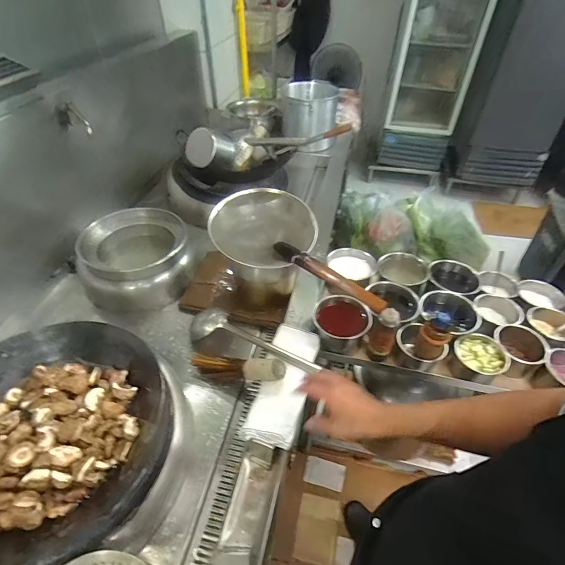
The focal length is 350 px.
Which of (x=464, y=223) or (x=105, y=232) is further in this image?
(x=464, y=223)

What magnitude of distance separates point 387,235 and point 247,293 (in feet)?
4.51

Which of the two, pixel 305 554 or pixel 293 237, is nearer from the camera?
pixel 293 237

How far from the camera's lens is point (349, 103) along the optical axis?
213.8cm

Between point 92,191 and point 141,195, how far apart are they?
0.595 ft

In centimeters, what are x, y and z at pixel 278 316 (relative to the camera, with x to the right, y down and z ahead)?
(-1.3, 10.7, 109.9)

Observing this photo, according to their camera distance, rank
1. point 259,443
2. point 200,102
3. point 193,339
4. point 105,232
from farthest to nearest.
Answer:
1. point 200,102
2. point 105,232
3. point 193,339
4. point 259,443

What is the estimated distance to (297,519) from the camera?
135.0cm

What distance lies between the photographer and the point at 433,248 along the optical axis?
91.55 inches

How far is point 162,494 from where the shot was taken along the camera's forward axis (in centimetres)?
72.8

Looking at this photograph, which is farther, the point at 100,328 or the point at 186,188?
the point at 186,188

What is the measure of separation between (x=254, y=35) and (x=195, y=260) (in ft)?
6.75

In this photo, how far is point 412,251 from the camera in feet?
7.59

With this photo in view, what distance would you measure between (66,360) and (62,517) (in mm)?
314

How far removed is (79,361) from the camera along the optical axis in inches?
30.44

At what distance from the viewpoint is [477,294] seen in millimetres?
1051

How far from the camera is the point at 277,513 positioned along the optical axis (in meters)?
1.33

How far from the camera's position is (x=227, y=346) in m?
1.03

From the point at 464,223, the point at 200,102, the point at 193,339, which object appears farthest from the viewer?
the point at 464,223

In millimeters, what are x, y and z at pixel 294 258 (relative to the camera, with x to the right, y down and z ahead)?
(33, -62, 902)

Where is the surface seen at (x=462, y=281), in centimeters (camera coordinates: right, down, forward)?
(60.4, -0.3, 115.9)

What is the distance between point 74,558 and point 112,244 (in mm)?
846

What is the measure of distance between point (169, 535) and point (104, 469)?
0.21m
